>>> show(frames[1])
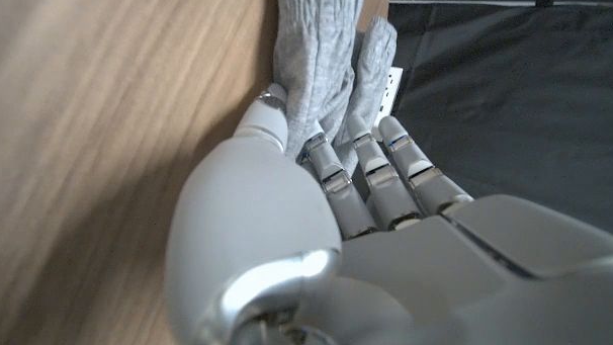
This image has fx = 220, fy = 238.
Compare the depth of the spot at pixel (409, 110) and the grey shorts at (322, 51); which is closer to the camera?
the grey shorts at (322, 51)
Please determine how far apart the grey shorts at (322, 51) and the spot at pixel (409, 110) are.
19.0 in
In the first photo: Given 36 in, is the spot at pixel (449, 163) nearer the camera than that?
yes
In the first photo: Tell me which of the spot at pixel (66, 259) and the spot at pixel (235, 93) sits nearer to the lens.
the spot at pixel (66, 259)
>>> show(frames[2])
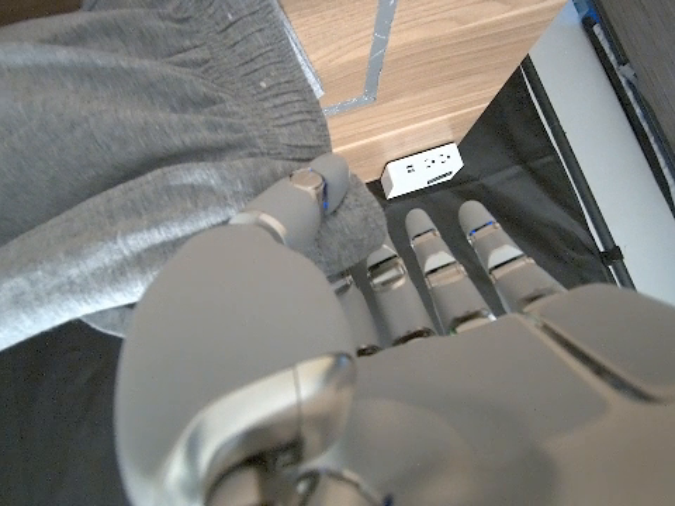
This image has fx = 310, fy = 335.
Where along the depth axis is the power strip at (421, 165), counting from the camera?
23.3 in
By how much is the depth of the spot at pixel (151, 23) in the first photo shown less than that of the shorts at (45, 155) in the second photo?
2.2 in
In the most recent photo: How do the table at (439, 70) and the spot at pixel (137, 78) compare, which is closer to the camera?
the spot at pixel (137, 78)
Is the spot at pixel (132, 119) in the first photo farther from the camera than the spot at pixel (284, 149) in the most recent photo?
no
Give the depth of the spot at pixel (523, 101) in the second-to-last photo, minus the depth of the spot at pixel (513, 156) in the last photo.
-7.2 in
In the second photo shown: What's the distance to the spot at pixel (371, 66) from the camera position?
13.7 in
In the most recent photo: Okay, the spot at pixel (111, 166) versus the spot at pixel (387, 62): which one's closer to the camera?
the spot at pixel (111, 166)
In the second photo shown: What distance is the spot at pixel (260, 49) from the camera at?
6.2 in
